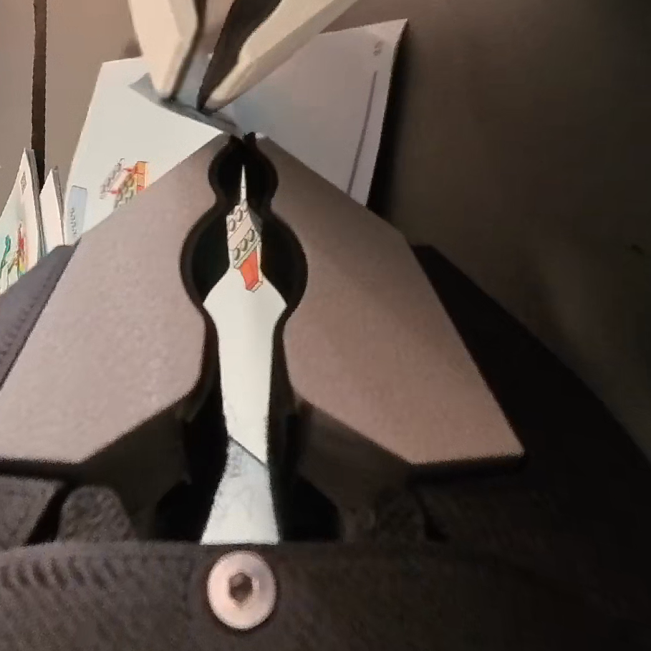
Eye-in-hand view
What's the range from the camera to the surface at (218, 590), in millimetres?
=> approx. 56 mm
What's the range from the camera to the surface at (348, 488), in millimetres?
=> approx. 77 mm
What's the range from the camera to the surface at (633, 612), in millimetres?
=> approx. 64 mm
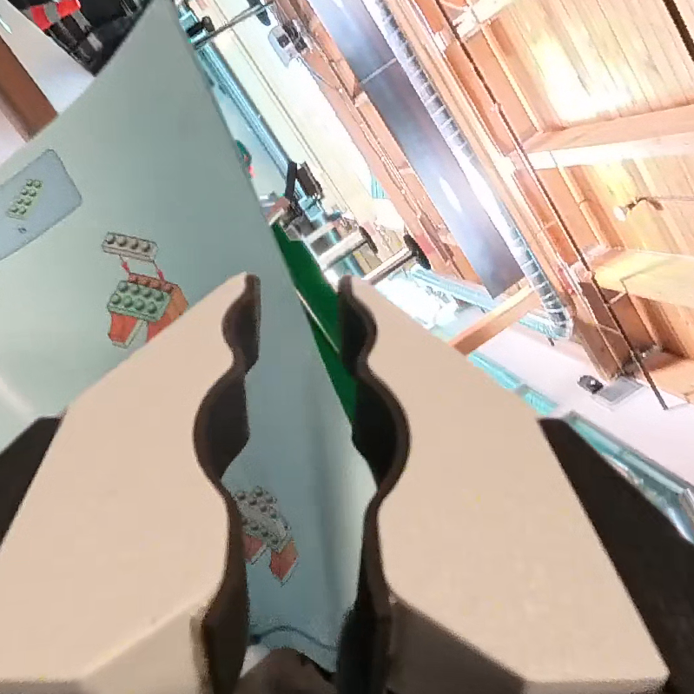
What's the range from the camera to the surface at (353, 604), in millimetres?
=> approx. 186 mm
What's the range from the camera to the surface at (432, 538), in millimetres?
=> approx. 78 mm
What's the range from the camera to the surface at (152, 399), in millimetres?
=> approx. 97 mm
